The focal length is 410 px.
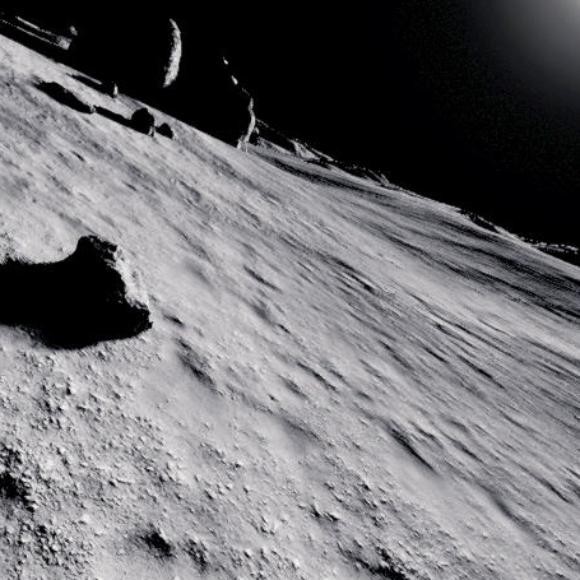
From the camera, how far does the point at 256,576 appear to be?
3472 millimetres

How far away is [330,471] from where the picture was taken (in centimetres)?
553

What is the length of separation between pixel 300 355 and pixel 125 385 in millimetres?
4377

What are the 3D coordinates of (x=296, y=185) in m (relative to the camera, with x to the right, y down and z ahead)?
(0.44, -10.91, 45.28)

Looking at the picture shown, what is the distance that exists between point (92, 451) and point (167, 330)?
9.65 ft

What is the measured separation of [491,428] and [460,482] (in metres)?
3.64

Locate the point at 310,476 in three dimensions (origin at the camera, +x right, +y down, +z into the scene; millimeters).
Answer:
(261, 2463, 5198)

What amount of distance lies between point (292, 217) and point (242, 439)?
919 inches

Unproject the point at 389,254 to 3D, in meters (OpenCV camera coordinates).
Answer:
(7.32, -2.51, 32.18)

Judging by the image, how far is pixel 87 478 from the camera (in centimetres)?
337

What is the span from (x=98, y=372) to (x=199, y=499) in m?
1.97

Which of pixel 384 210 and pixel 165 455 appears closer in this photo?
pixel 165 455

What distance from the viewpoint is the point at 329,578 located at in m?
3.92

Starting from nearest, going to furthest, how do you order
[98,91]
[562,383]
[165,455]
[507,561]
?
[165,455] < [507,561] < [562,383] < [98,91]

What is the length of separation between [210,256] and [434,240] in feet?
144

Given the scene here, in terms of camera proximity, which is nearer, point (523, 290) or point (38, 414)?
point (38, 414)

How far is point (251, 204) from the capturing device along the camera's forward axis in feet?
77.5

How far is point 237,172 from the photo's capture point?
1302 inches

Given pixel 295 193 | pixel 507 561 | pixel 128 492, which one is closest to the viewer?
pixel 128 492

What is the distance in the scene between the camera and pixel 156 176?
16355 mm

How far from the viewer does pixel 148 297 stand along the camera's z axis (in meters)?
7.08

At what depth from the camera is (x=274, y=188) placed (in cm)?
3589

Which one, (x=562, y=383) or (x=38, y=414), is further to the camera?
(x=562, y=383)
